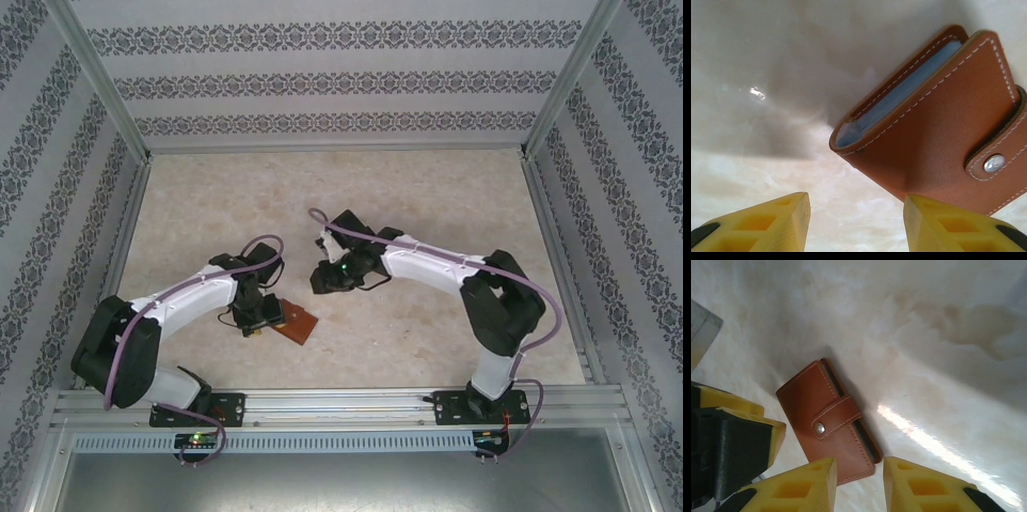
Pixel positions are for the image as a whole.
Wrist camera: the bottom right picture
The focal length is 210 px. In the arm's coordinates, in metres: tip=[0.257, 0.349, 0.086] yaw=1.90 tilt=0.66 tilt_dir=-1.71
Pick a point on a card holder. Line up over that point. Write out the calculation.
Card holder: pixel (825, 417)
Spot straight below the gripper: (916, 421)
Gap right in the picture: about -0.067 m
Gap up in the picture: about -0.001 m
Picture right, in the arm's axes = (cos(yaw), sin(yaw)) = (cos(1.90), sin(1.90)) = (-0.323, 0.946)
Picture up, in the arm's axes = (-sin(yaw), cos(yaw)) = (-0.946, -0.323)
Move = gap right * picture right + gap up * picture up = -0.067 * (-0.323, 0.946) + (-0.001) * (-0.946, -0.323) = (0.023, -0.063) m
New position = tip + move = (0.257, 0.349) + (0.023, -0.063) = (0.280, 0.286) m
Distance to move = sqrt(0.023^2 + (-0.063)^2) = 0.067 m
Lined up before the move (within 0.02 m)? 0.067 >= 0.02, so no
